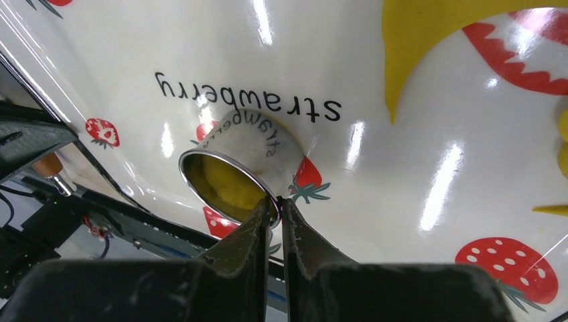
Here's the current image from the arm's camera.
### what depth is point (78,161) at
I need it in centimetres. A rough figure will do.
approximately 33 cm

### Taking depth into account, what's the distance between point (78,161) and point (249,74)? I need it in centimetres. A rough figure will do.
approximately 30 cm

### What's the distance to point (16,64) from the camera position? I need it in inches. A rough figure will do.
approximately 9 in

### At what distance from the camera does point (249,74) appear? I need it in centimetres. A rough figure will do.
approximately 14 cm

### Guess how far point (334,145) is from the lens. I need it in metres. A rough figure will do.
approximately 0.15 m

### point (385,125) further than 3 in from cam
yes

